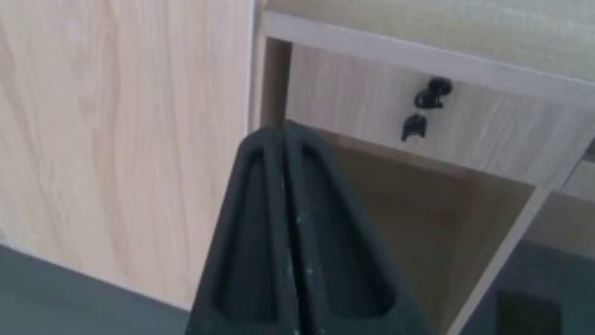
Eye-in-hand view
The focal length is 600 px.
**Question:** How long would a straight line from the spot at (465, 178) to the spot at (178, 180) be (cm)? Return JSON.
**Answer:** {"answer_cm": 61.9}

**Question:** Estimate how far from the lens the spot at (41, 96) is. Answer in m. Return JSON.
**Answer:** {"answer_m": 0.709}

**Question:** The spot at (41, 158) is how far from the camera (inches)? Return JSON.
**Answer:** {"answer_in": 31.5}

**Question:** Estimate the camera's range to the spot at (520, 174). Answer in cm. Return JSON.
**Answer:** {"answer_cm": 65.3}

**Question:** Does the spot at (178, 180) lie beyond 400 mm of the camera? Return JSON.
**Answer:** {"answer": true}

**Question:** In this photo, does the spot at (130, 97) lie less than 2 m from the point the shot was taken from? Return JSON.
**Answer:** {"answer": true}

